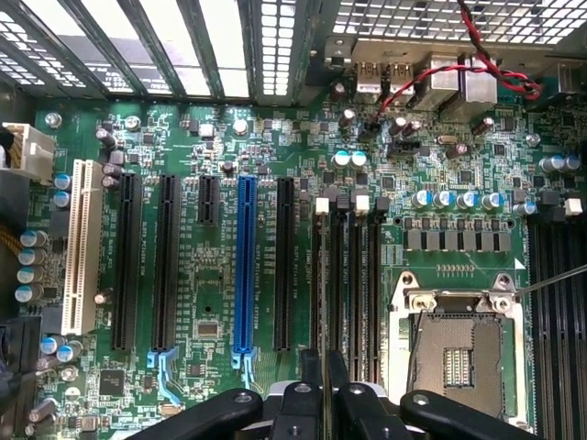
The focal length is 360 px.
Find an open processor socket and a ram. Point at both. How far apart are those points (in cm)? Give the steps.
Open processor socket: at (455, 354), depth ≈ 19.6 cm
Ram: at (321, 302), depth ≈ 19.3 cm
Offset across the image ≈ 7.9 cm
Depth offset = 19.6 − 19.3 = 0.3 cm
Straight-line distance = √(offset across the image² + depth offset²) = √(7.9² + 0.3²) = 7.9 cm
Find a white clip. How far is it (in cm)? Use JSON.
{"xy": [321, 204], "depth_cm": 18.4}
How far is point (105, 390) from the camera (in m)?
0.183
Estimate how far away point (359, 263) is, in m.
0.195
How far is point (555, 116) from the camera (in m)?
0.215
